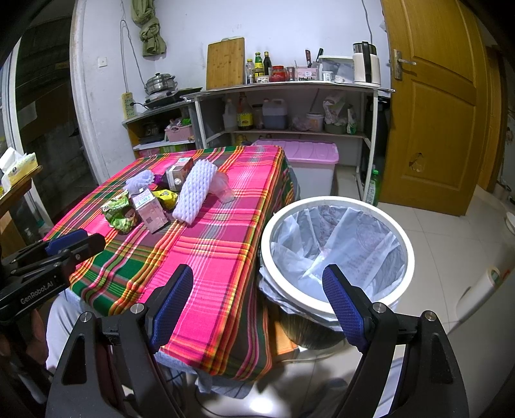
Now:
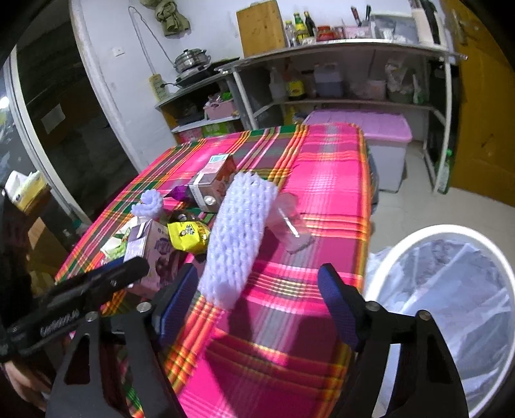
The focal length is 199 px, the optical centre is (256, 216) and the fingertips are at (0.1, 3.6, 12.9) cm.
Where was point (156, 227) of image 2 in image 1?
[149, 191]
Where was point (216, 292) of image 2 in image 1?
[183, 212]
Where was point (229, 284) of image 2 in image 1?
[190, 210]
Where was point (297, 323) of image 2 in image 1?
[225, 229]
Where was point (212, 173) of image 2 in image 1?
[180, 166]
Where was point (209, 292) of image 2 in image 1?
[180, 212]
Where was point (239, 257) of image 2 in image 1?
[196, 197]
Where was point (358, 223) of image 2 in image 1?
[263, 191]
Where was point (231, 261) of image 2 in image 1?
[192, 198]
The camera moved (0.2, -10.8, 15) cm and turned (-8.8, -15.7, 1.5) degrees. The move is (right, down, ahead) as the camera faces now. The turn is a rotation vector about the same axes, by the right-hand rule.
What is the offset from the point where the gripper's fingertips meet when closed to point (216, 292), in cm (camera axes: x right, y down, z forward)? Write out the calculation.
Match in image 1: (183, 212)
Lens distortion: small
Without the rotation = (183, 212) rotated by (8.8, 15.7, -1.5) degrees = (240, 183)
Shift in y = 183 - 292 = -109 px
Pixels from centre = 183 - 216 = -33 px
Depth = (focal length * move down - pixels from centre * move ahead) / shift = (199 * (-10.8) - (-33) * 15) / (-109) = (-2149.2 - (-495)) / (-109) = -1654.2 / (-109) = 15.2 cm
Right of the camera: about -3.2 cm
Down from the camera: about 6.2 cm
From the fingertips = (right, down, depth) - fingertips = (-3.2, 6.2, 15.2) - (0.1, 3.6, 12.9) = (-3.3, 2.6, 2.3) cm
Between the fingers? no
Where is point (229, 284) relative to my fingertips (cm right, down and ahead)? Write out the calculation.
Match in image 1: (190, 210)
Lens distortion: small
Without the rotation = (190, 210) rotated by (8.8, 15.7, -1.5) degrees = (246, 181)
Shift in y = 181 - 284 = -103 px
Pixels from centre = 181 - 216 = -35 px
Depth = (focal length * move down - pixels from centre * move ahead) / shift = (199 * (-10.8) - (-35) * 15) / (-103) = (-2149.2 - (-525)) / (-103) = -1624.2 / (-103) = 15.8 cm
Right of the camera: about -2.3 cm
Down from the camera: about 5.6 cm
From the fingertips = (right, down, depth) - fingertips = (-2.3, 5.6, 15.8) - (0.1, 3.6, 12.9) = (-2.4, 2.0, 2.9) cm
Between the fingers? no
